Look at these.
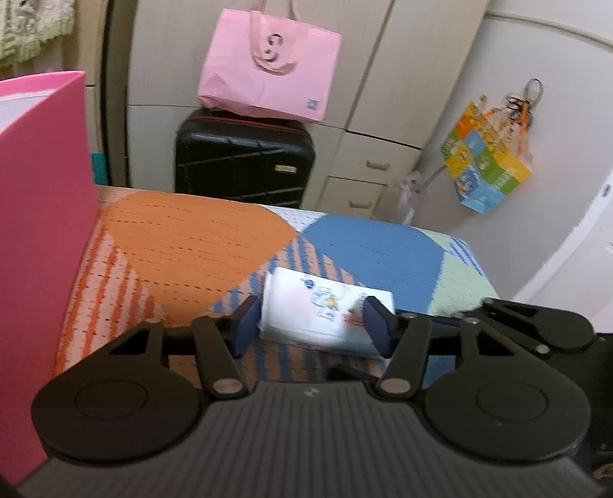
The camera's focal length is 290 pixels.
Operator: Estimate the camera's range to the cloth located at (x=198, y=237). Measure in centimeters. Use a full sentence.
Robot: The cloth located at (x=198, y=237) lies at roughly 19.1 centimetres from the camera.
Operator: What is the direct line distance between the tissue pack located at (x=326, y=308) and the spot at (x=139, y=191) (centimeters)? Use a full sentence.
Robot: distance from the tissue pack located at (x=326, y=308) to the spot at (x=139, y=191) is roughly 17.6 centimetres
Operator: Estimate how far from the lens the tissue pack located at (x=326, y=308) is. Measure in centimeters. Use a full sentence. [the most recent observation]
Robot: The range from the camera to the tissue pack located at (x=326, y=308) is 14.9 centimetres.
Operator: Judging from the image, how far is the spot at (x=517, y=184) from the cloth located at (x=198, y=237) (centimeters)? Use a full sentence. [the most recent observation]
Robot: The segment joining the spot at (x=517, y=184) and the cloth located at (x=198, y=237) has a length of 73.2 centimetres.
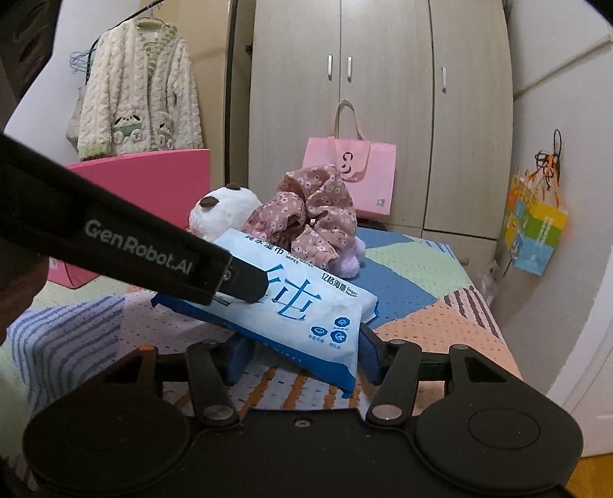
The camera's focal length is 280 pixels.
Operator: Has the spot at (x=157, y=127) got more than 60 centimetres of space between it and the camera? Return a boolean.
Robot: True
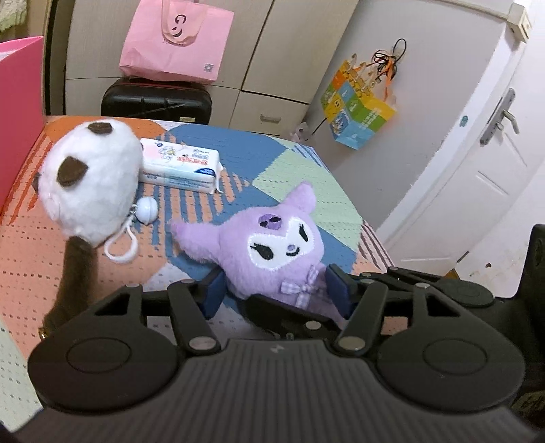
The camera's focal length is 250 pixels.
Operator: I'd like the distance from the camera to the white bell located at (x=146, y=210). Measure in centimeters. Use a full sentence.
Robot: Relative to the camera, the white bell located at (x=146, y=210) sits at a depth of 15.9 centimetres.
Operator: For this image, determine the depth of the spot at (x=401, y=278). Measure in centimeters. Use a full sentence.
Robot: The camera's distance to the spot at (x=401, y=278) comes out to 16.0 centimetres.
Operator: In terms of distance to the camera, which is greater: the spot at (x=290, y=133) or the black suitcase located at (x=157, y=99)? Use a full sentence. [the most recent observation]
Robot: Between the spot at (x=290, y=133) and the black suitcase located at (x=157, y=99), the greater distance from the camera belongs to the spot at (x=290, y=133).
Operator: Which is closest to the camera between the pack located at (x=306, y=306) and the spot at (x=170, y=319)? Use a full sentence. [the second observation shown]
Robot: Comparing the pack located at (x=306, y=306) and the spot at (x=170, y=319), the smaller distance from the camera belongs to the pack located at (x=306, y=306).
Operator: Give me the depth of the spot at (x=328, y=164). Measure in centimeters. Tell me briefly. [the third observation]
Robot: The camera depth at the spot at (x=328, y=164) is 97.9 centimetres.
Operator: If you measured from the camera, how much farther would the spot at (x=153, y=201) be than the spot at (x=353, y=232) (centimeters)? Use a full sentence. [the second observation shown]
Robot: Subtracting the depth of the spot at (x=353, y=232) from that of the spot at (x=153, y=201) gives 6.6 centimetres.
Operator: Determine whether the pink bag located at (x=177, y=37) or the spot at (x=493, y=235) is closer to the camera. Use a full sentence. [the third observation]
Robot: Comparing the pink bag located at (x=177, y=37) and the spot at (x=493, y=235), the smaller distance from the camera belongs to the pink bag located at (x=177, y=37).
